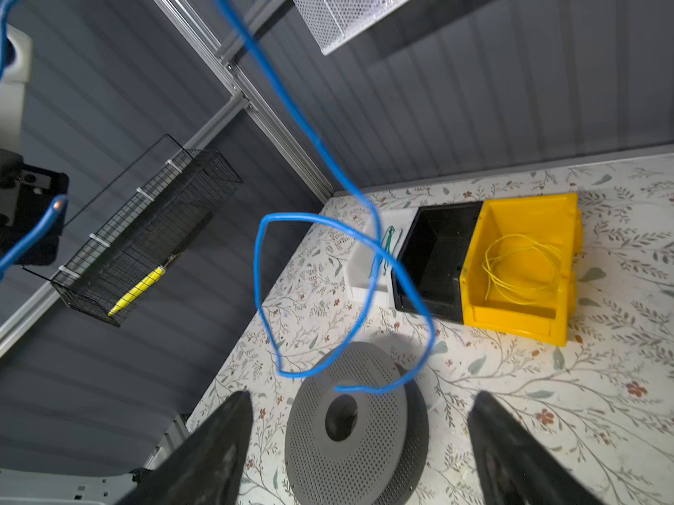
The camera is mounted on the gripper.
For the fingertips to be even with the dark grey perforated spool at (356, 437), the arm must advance 15.6 cm.
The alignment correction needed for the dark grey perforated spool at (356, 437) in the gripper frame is 0.4 cm left and 27.5 cm down.
